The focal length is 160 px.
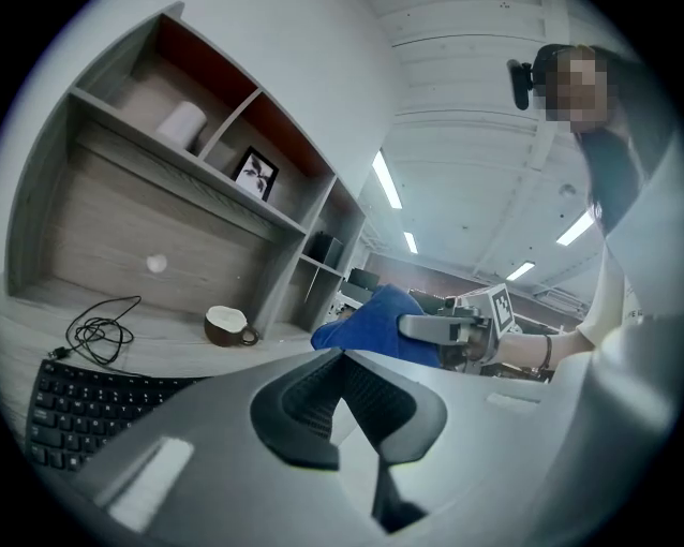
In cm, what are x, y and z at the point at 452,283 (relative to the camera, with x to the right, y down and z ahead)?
(342.9, 31.9, 443.3)

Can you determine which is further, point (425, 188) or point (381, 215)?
point (381, 215)

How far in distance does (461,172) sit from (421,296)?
6.264 feet

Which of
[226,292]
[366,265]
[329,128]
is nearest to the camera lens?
[226,292]

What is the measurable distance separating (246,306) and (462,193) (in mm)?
3047

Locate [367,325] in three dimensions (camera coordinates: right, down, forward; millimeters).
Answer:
(29, 59, 178)

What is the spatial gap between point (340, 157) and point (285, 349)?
0.807m

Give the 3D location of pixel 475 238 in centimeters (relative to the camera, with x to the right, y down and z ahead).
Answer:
(284.9, -74.0, 284.3)

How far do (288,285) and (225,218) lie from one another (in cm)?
34.0

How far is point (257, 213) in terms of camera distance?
0.413m

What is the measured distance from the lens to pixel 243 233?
42.1cm

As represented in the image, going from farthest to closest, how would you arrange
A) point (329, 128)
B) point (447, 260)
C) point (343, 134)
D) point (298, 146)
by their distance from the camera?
point (447, 260) > point (343, 134) > point (329, 128) > point (298, 146)

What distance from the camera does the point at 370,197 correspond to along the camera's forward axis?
331.7 cm

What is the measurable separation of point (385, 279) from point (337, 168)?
16.776ft

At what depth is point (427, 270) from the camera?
16.178ft

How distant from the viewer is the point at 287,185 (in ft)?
1.560

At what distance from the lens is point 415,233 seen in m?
3.878

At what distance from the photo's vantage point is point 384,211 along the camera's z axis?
361.5 cm

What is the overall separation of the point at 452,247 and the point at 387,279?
7.843 ft

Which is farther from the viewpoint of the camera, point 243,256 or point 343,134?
point 343,134

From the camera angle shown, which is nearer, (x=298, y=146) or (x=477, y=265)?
(x=298, y=146)

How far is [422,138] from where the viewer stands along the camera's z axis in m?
1.560

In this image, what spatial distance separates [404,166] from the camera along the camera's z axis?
2.143 metres
